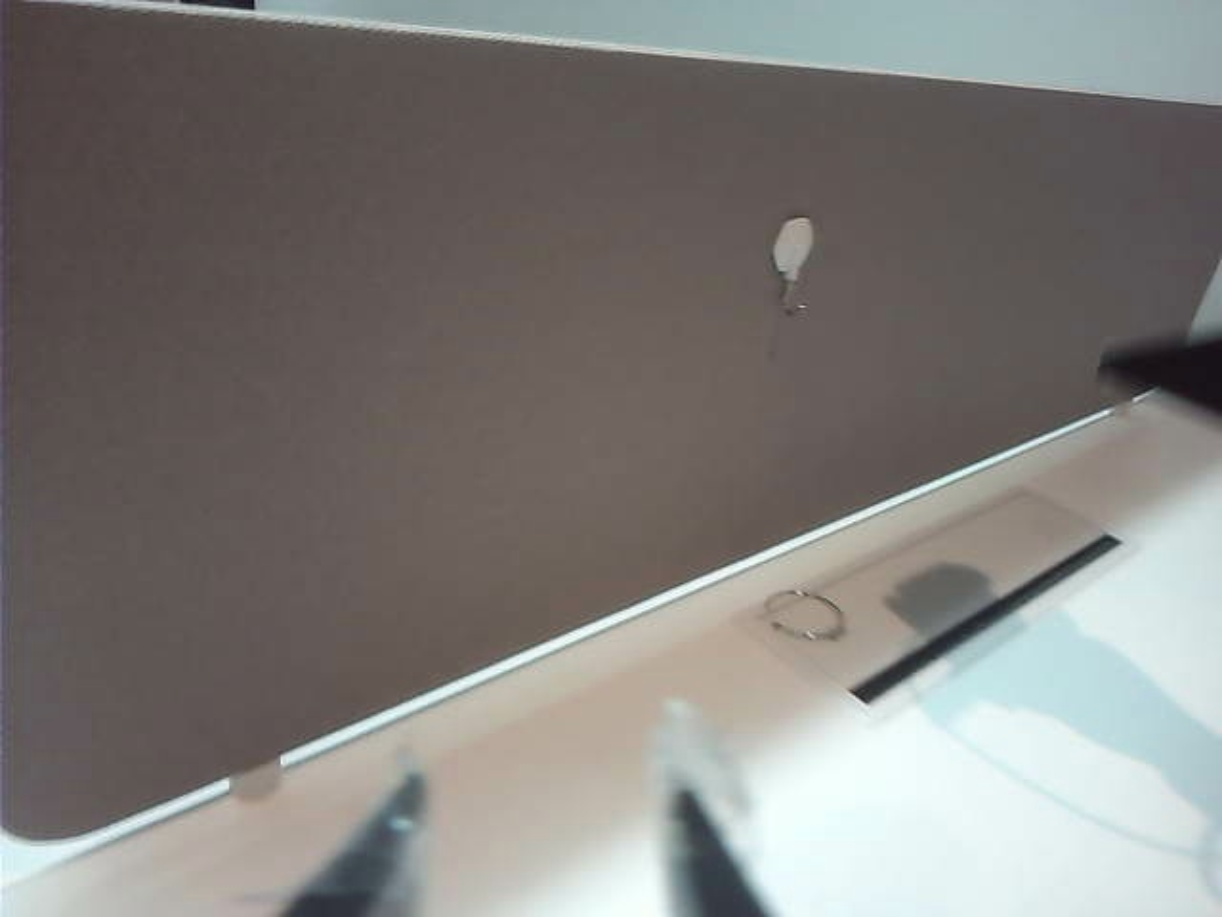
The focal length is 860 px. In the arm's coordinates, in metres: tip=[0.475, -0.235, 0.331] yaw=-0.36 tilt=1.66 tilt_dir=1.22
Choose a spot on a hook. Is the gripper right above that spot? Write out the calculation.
Hook: at (795, 249)
Where the gripper would land: below the image
Gap right in the image: about 0.102 m
Gap up in the image: about 0.433 m
Image right, in the arm's axes = (cos(yaw), sin(yaw)) = (cos(-0.36), sin(-0.36)) = (0.936, -0.352)
Image up, in the arm's axes = (-sin(yaw), cos(yaw)) = (0.352, 0.936)
Move = gap right * image right + gap up * image up = 0.102 * (0.936, -0.352) + 0.433 * (0.352, 0.936) = (0.248, 0.369) m
Goal = tip + move = (0.475, -0.235) + (0.248, 0.369) = (0.723, 0.134) m
Length of the move = sqrt(0.248^2 + 0.369^2) = 0.445 m
Lined up (within 0.02 m)? 0.445 >= 0.02, so no
